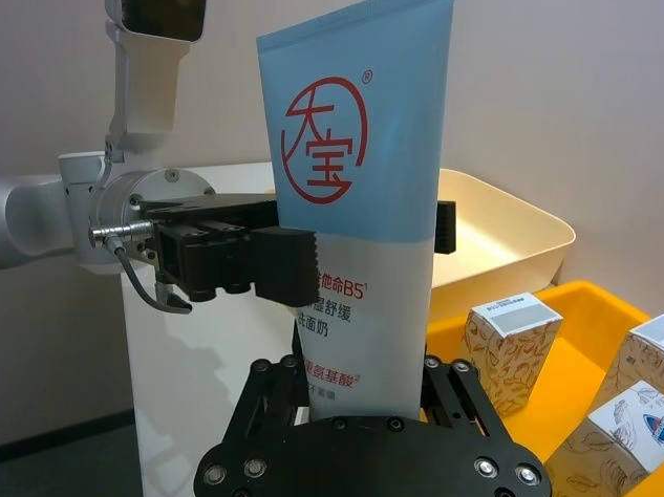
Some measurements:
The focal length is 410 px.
### The cream plastic tub at (x=499, y=222): more than 30cm from the lens or not? (Y/N)
Y

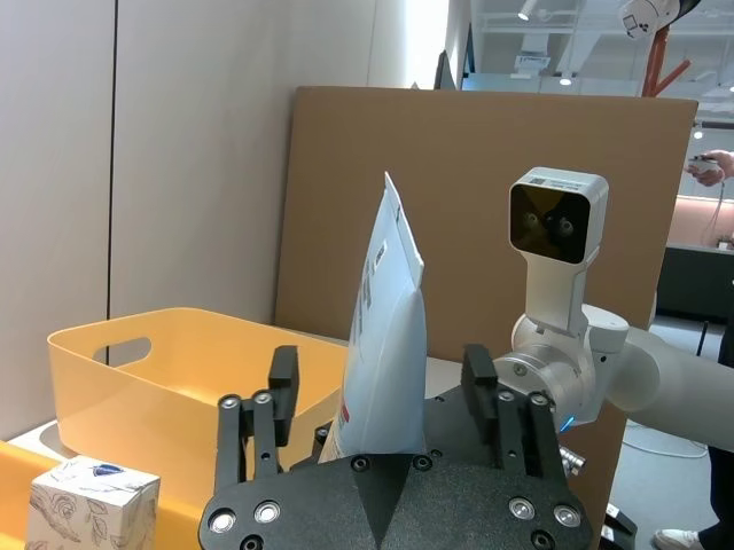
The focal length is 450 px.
### The deep orange-yellow plastic tub at (x=173, y=367): more than 100cm from the lens or not? (Y/N)
N

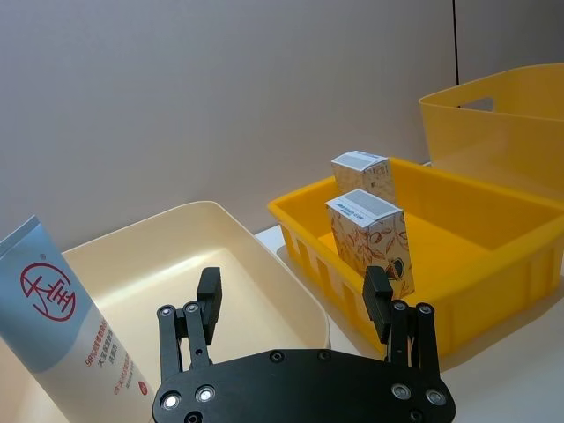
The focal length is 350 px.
### The light-blue tube at (x=53, y=318): more than 30cm from the lens or not? (Y/N)
N

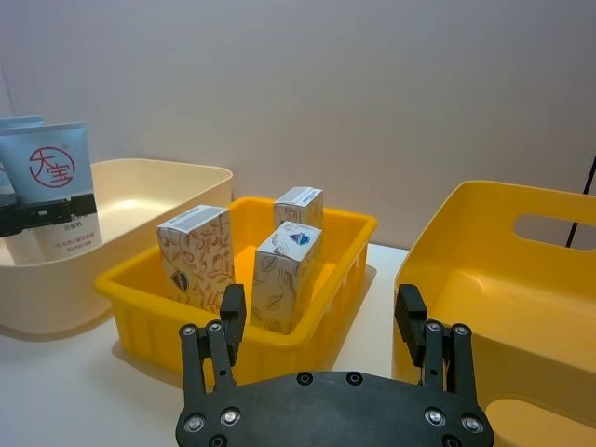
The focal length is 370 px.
### The cartons at (x=285, y=275): more than 43cm from the lens or not? (Y/N)
N

